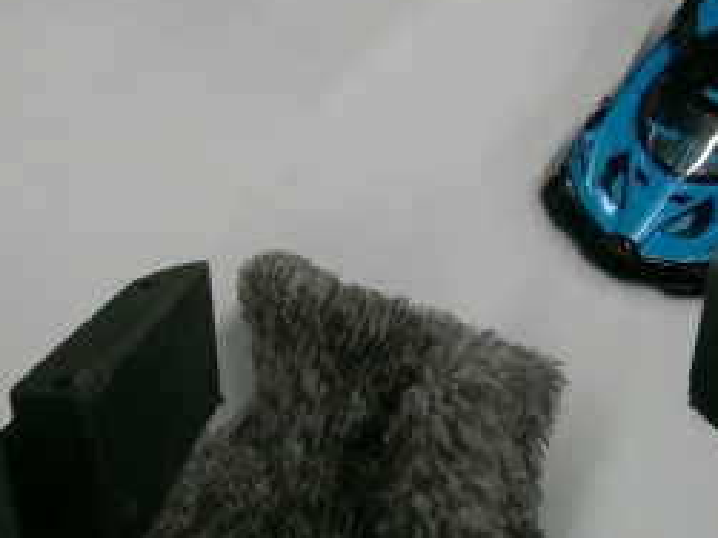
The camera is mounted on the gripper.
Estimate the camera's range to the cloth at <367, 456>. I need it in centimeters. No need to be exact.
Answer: 13 centimeters, roughly.
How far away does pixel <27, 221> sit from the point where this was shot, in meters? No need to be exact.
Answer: Roughly 0.21 meters.
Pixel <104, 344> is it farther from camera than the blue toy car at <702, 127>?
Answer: no
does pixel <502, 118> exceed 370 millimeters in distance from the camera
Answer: no
